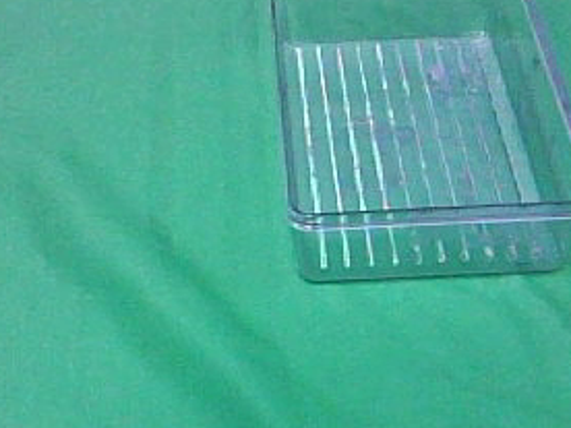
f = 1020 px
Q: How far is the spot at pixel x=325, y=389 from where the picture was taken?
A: 42.2 centimeters
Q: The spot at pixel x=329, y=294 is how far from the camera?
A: 45.6 centimeters
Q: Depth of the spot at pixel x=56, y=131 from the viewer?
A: 52.8 centimeters
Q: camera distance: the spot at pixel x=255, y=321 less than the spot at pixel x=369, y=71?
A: yes
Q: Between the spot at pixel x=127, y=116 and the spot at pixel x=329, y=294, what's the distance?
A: 15.6 centimeters
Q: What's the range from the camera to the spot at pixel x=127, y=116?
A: 53.6 centimeters
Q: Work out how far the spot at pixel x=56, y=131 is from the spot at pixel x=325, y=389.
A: 20.7 centimeters
